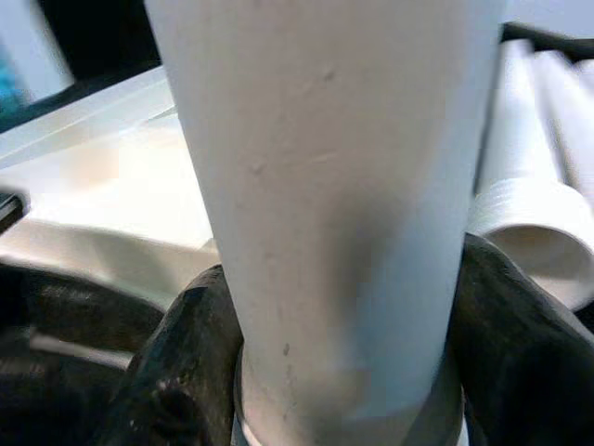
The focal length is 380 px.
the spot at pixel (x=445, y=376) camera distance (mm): 67
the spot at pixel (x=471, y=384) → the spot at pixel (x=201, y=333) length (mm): 47
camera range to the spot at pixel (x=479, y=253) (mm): 70
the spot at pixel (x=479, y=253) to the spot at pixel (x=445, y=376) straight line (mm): 23
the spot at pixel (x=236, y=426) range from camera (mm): 70
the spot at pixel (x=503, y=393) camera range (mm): 57
